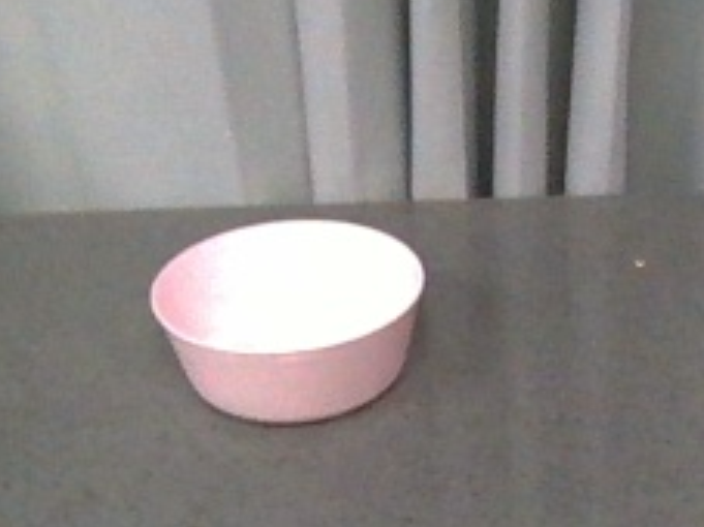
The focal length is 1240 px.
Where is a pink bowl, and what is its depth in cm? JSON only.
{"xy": [289, 314], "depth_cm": 59.5}
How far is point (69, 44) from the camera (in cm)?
66.8
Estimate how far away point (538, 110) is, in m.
0.702
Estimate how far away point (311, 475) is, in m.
0.501
